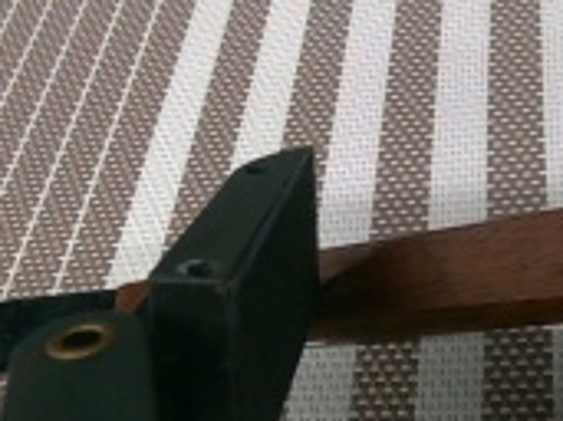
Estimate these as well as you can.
Estimate the real-world distance between pixel (x=360, y=406) and pixel (x=455, y=149). Tell me briefly. Answer: It's about 2.1 inches.
Can you tell if pixel (x=383, y=156) is closer to the camera than pixel (x=4, y=192)? (Y/N) Answer: Y
Tell me if pixel (x=90, y=208) is nearer to the camera than 14 inches. (Y/N) Answer: Y
What's the camera depth reading for pixel (x=182, y=402)? Tell me briefly. Answer: Its depth is about 2.9 inches.
Which of pixel (x=360, y=406) or pixel (x=495, y=60) is the shorter distance from the camera? Tell me briefly. Answer: I'd say pixel (x=360, y=406).
What's the camera depth reading for pixel (x=455, y=149)? Tell me briefly. Answer: 5.6 inches.
